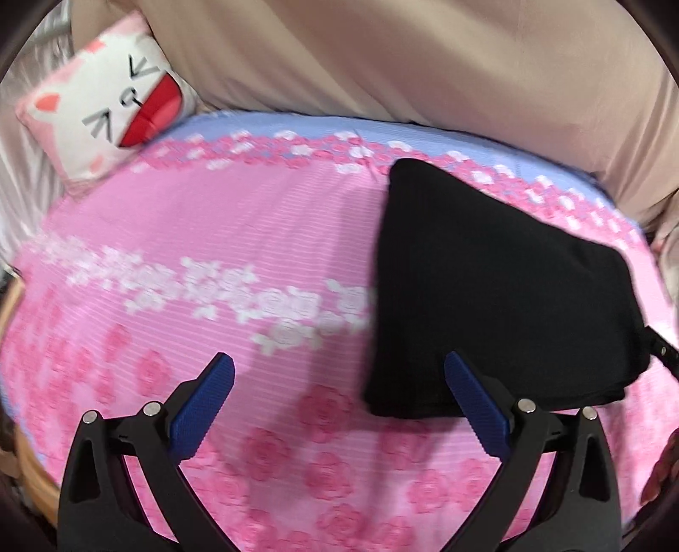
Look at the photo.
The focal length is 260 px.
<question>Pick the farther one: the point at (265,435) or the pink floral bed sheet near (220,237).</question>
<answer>The pink floral bed sheet near (220,237).</answer>
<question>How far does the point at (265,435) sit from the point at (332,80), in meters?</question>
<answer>0.502 meters.</answer>
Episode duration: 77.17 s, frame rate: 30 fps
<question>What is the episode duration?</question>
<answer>77.17 s</answer>
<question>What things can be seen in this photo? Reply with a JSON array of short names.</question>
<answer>["black cloth item", "pink floral bed sheet", "cushion with a face", "beige fabric", "gripper fingers with blue pads"]</answer>
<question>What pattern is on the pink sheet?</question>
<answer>Flowers and thin stripes</answer>
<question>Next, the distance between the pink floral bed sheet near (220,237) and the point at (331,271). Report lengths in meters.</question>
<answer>0.121 meters.</answer>
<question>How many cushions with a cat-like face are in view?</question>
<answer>There is one cushion with a cat-like face.</answer>
